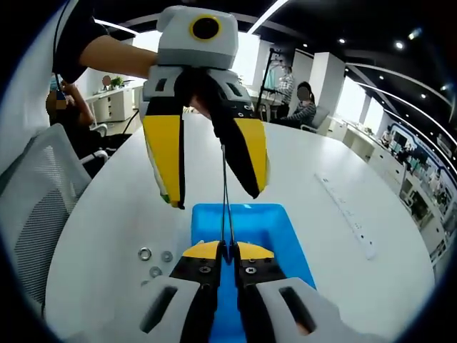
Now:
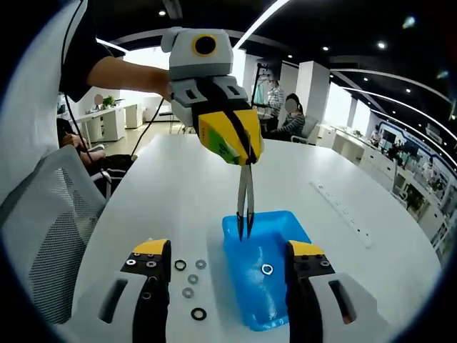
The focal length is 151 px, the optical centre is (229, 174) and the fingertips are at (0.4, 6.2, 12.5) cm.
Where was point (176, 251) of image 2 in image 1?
[144, 239]
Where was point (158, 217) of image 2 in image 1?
[136, 201]
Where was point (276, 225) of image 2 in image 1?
[265, 220]
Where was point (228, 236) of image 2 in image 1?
[196, 227]
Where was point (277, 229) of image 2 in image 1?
[265, 225]
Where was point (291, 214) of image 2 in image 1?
[283, 208]
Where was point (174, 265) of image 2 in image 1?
[138, 254]
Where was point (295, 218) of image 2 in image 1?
[286, 214]
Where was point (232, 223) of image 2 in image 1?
[205, 212]
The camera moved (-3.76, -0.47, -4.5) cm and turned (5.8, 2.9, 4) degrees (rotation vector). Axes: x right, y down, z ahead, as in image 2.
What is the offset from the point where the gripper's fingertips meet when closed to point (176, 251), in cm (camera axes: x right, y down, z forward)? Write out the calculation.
Same point in image 1: (144, 239)
Lens distortion: too large to triangulate
Estimated depth: about 20.3 cm
Right of the camera: about -8.2 cm
Down from the camera: about 11.9 cm
Offset = (right, down, depth) - fingertips = (-8.2, 11.9, 20.3) - (0.4, 6.2, 12.5) = (-8.6, 5.7, 7.8) cm
Between the fingers? no
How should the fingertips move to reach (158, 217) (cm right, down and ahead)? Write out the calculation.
Same point in image 1: (136, 201)
Lens distortion: too large to triangulate
Estimated depth: about 25.6 cm
Right of the camera: about -13.3 cm
Down from the camera: about 8.2 cm
Offset = (right, down, depth) - fingertips = (-13.3, 8.2, 25.6) - (0.4, 6.2, 12.5) = (-13.7, 2.0, 13.1) cm
Between the fingers? no
